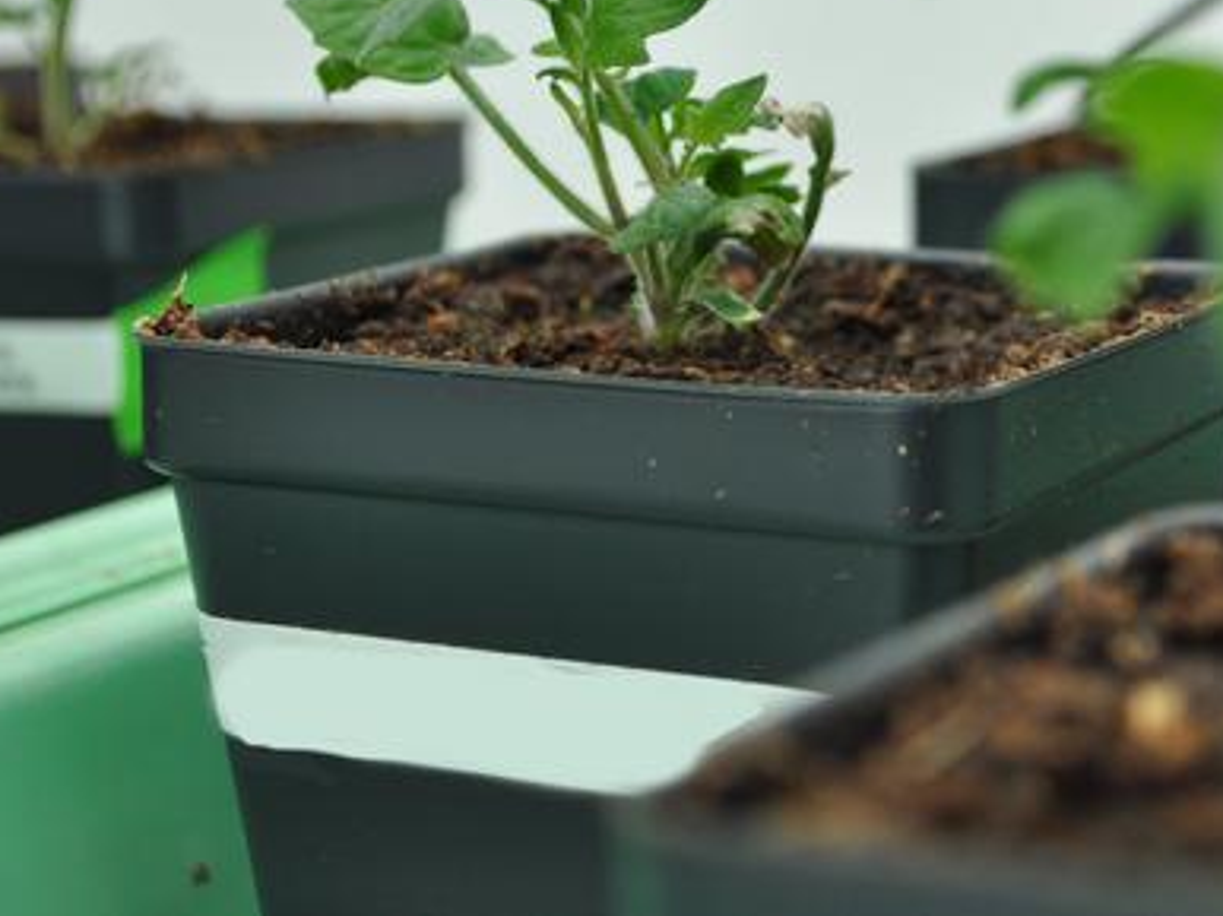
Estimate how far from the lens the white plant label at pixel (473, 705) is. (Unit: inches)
about 15.6 in
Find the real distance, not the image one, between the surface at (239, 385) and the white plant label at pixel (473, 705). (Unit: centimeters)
about 4.2 cm
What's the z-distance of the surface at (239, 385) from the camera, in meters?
about 0.399 m
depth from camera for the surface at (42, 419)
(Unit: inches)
about 21.2 in
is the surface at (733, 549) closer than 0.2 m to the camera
no
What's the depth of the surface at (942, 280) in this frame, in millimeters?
about 460 mm
